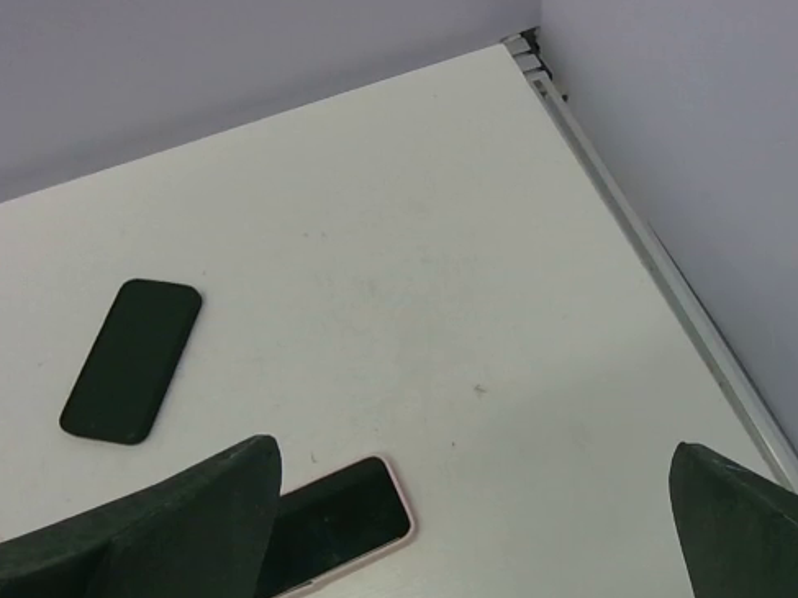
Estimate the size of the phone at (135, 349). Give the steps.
Real size: about 14.7 cm
Endpoints: (98, 440), (164, 283)
Size in pixels = sqrt((164 - 98)^2 + (440 - 283)^2) = 170 px
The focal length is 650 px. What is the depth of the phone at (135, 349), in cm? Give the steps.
Distance = focal length * real size / size in pixels = 650 * 14.7 / 170 = 56.2 cm
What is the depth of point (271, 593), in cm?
45.7
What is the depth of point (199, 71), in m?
0.62
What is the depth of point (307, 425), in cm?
52.2
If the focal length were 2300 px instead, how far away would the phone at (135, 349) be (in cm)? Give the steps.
Distance = focal length * real size / size in pixels = 2300 * 14.7 / 170 = 198.9 cm
